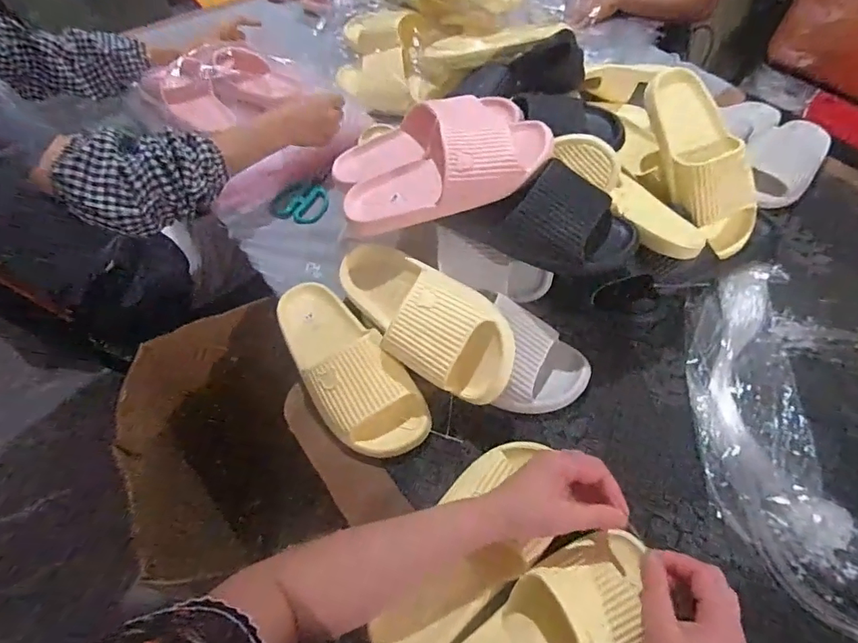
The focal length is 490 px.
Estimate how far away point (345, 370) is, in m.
0.533
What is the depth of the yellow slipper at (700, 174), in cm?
64.9
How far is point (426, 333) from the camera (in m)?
0.521
